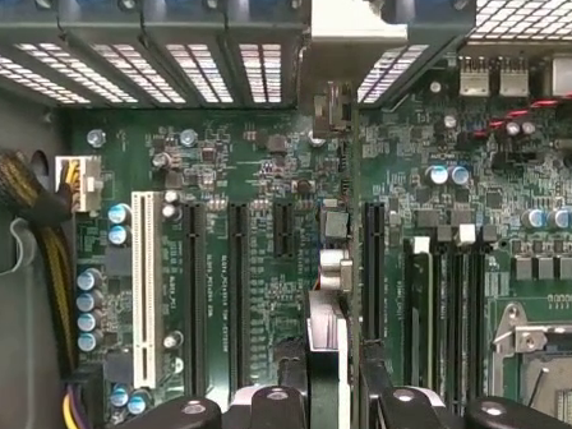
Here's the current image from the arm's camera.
In this picture, how far from the camera is the green motherboard seen at (215,152)?
Options: 5 inches | 9 inches
9 inches
What distance is the processor socket seen at (570,368) from the camera at?
Options: 9 inches | 5 inches
9 inches
how far the green motherboard seen at (215,152) from the processor socket seen at (570,368)
Options: 4 inches | 15 inches | 2 inches | 8 inches
8 inches
Tell me the distance from the viewpoint to the spot at (487,118).
Options: 14 inches | 9 inches | 21 inches | 32 inches
9 inches
Say the depth of the spot at (398,156).
Options: 9 inches | 32 inches | 17 inches | 59 inches
9 inches
closer one? the spot at (324,63) / the spot at (211,378)
Options: the spot at (211,378) | the spot at (324,63)
the spot at (324,63)
